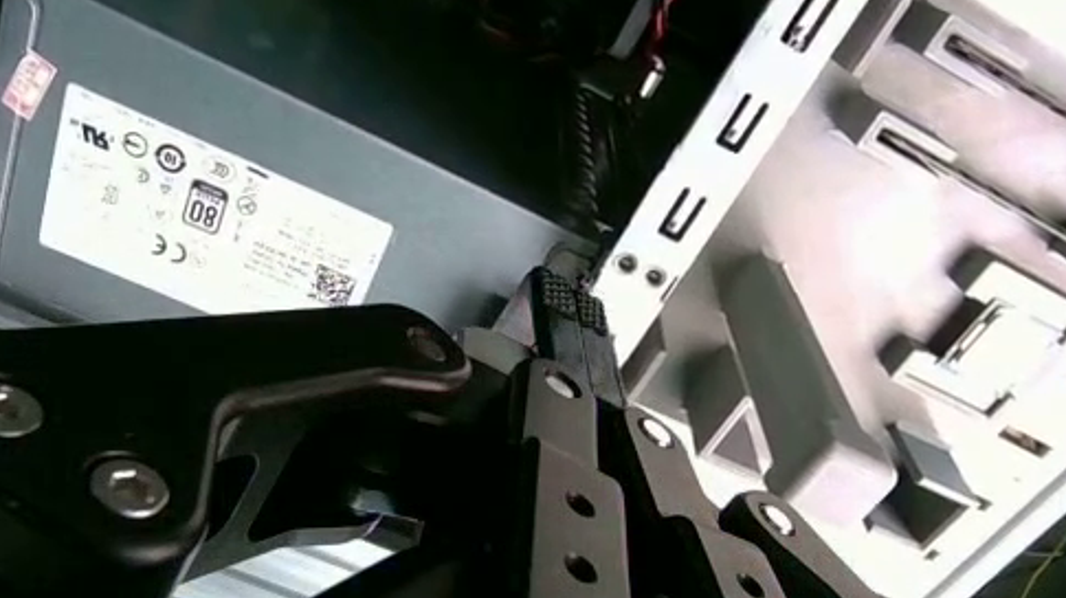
Query: How long is the white sticker near (150, 205) at its longest point (millimeters)? Digits only.
Result: 77
Query: Say the depth of the small pink sticker near (34, 73). I need it in millimeters. Digits only.
Result: 188
Query: What's the depth to the white sticker near (150, 205) (millimeters)? Digits only.
Result: 204
